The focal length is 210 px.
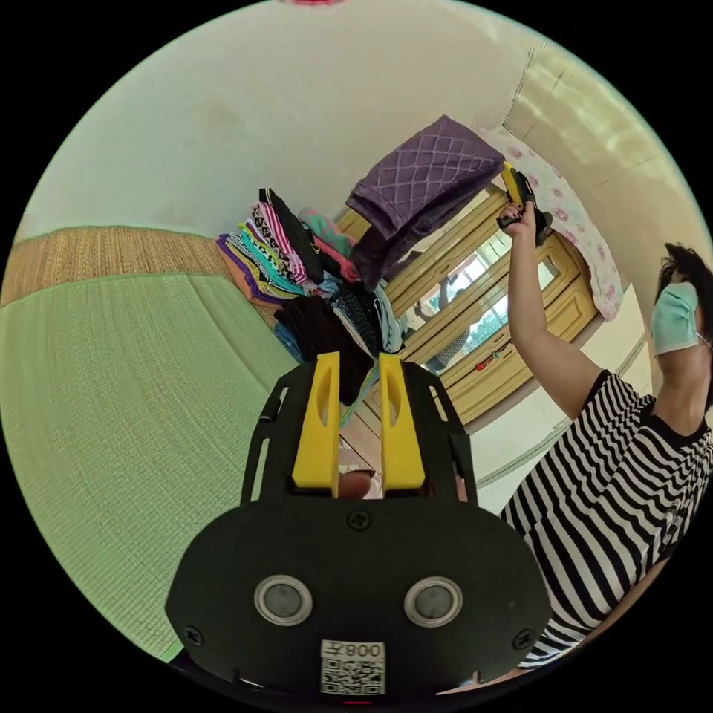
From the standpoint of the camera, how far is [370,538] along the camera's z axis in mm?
43

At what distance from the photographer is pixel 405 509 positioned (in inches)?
1.91

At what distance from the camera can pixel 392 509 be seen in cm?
4.9
